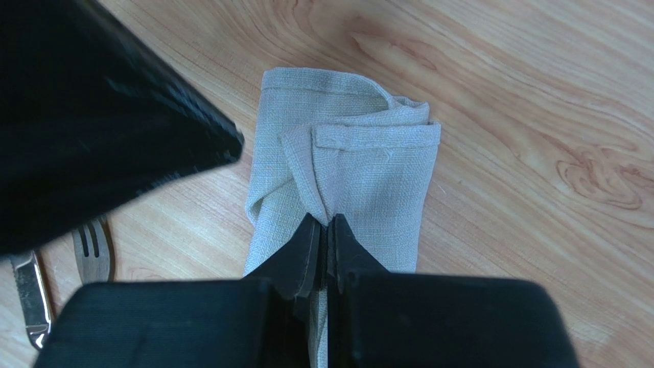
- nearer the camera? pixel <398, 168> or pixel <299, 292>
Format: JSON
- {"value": "pixel <299, 292>"}
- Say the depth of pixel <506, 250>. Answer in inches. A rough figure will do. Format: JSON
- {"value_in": 7}
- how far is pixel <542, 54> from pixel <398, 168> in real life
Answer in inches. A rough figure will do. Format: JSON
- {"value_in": 4}
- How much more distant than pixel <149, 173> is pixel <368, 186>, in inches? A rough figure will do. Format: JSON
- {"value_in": 2}
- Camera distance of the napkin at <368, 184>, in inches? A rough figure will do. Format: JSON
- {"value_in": 6}
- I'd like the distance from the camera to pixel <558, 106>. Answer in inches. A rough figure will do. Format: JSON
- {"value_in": 6}
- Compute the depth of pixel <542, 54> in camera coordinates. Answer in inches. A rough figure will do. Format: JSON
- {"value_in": 6}
